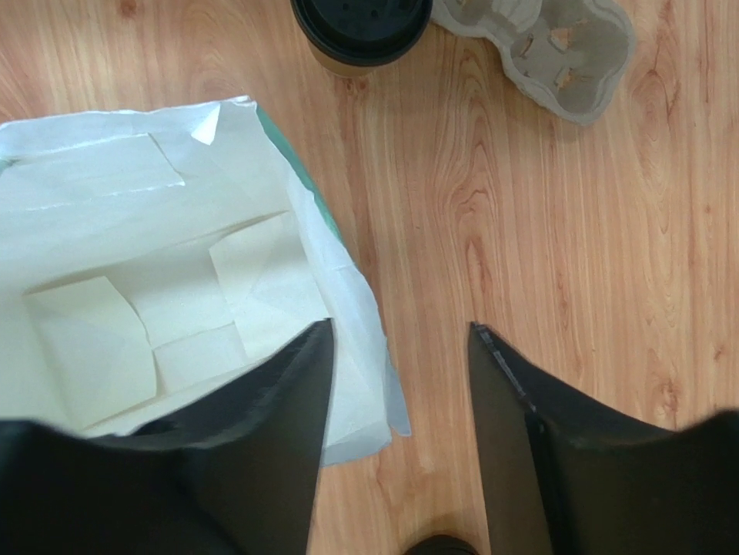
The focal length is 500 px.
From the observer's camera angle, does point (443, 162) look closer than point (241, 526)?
No

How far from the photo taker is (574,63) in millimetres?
422

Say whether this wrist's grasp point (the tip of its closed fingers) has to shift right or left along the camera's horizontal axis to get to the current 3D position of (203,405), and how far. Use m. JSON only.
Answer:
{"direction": "left", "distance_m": 0.038}

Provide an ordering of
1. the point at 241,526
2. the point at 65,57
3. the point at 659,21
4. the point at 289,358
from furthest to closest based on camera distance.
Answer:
the point at 659,21 → the point at 65,57 → the point at 289,358 → the point at 241,526

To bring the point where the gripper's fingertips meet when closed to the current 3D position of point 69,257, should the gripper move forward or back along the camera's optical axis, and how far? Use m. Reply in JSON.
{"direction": "forward", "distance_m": 0.157}

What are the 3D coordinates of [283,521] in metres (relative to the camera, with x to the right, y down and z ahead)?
(-0.015, 0.044, 0.091)

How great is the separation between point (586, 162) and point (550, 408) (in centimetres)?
41.5

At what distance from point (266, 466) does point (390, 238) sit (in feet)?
1.14

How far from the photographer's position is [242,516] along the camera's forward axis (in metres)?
0.07

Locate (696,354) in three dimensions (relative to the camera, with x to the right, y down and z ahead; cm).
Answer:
(33.4, 7.9, 48.3)

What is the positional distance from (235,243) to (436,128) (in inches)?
7.47

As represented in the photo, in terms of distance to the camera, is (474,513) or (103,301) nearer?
(103,301)

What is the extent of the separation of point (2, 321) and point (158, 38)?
8.78 inches

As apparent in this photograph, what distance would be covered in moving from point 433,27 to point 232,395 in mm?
392

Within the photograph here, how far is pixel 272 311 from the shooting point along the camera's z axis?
39.1 centimetres

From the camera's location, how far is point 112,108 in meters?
0.38

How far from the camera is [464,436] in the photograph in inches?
17.91

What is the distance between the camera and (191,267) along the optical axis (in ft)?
1.25

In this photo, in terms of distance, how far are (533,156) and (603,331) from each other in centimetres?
18.0

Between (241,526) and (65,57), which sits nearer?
(241,526)

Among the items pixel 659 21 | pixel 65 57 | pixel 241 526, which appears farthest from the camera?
pixel 659 21

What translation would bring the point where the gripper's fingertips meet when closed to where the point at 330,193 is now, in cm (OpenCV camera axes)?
(-4.0, -8.5, 25.9)

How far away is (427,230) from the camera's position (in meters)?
0.42

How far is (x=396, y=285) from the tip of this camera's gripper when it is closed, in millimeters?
278

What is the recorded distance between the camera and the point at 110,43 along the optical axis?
14.58 inches

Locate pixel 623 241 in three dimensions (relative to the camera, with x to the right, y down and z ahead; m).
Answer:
(0.241, -0.034, 0.454)

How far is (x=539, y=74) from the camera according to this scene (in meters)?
0.42
